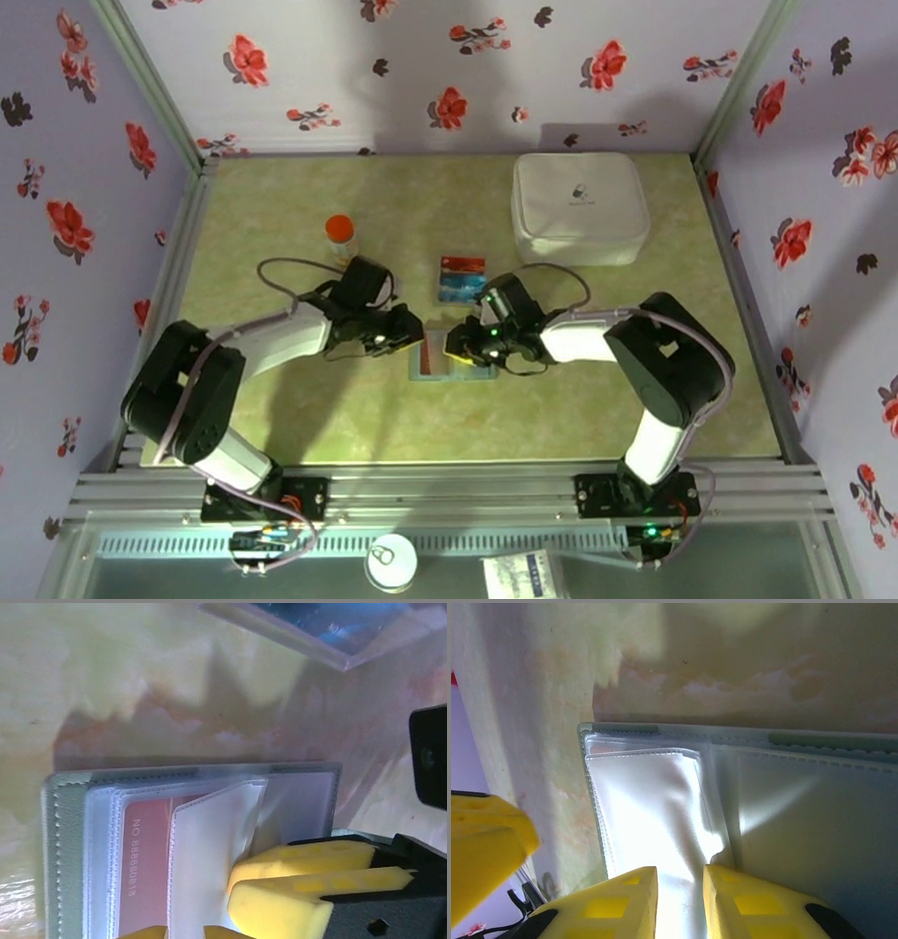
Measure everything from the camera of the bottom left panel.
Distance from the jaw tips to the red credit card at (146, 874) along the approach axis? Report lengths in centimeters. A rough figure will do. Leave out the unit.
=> 3
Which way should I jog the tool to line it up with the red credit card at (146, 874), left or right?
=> left
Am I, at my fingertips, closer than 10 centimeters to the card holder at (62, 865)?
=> Yes
